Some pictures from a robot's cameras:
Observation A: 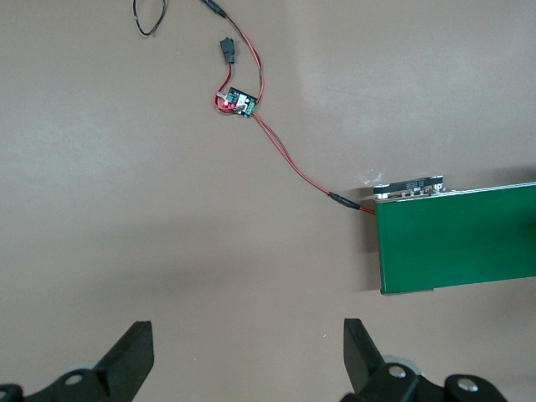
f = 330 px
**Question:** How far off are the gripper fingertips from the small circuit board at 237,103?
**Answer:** 44.2 centimetres

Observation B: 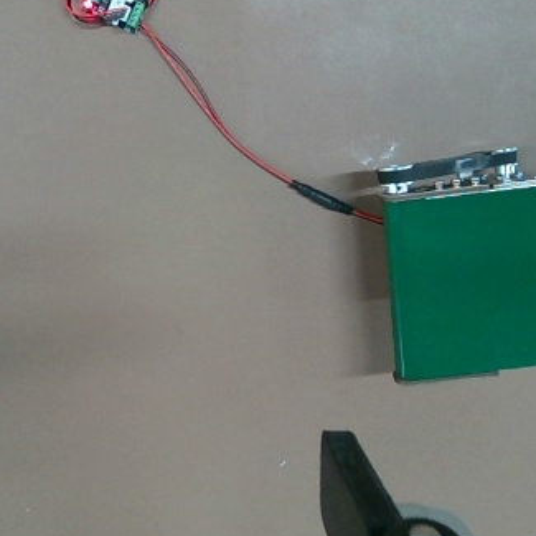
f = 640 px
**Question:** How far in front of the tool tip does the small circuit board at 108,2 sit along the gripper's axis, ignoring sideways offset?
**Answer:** 39.0 centimetres

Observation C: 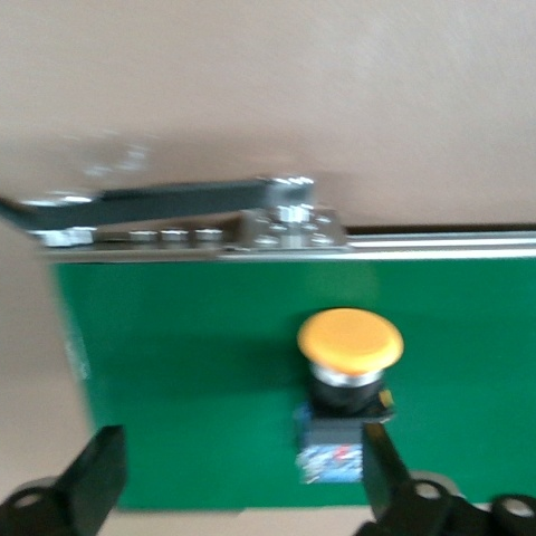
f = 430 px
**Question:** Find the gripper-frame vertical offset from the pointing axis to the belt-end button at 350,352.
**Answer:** Up: 2.8 centimetres

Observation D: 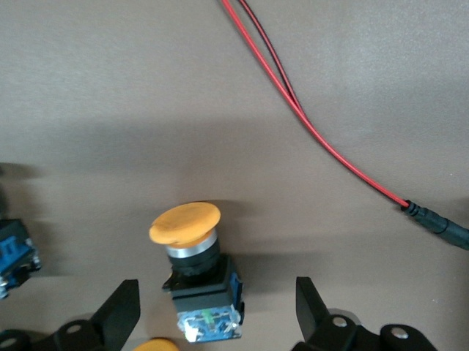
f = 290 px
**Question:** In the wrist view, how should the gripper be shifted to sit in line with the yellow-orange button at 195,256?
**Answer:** Left: 1.1 centimetres, then up: 2.4 centimetres

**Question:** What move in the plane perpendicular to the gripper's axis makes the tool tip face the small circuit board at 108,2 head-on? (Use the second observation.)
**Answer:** Left: 4.8 centimetres, then up: 20.0 centimetres

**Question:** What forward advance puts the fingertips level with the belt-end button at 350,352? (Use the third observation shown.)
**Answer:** 1.7 centimetres

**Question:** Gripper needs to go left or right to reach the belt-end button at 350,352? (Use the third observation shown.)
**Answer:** Right

